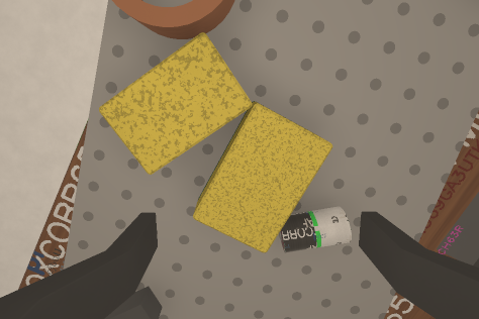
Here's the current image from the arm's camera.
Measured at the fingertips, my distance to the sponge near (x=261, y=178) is 4.0 inches.
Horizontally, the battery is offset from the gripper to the right.
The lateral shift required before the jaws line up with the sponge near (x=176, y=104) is 2.2 inches to the left.
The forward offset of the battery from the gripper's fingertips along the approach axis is 4.3 inches.
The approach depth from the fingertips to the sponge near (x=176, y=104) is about 3.9 inches.
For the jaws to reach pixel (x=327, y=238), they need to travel 2.9 inches to the right, 2.7 inches down and 4.2 inches forward.
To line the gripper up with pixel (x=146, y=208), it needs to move 3.9 inches to the left.
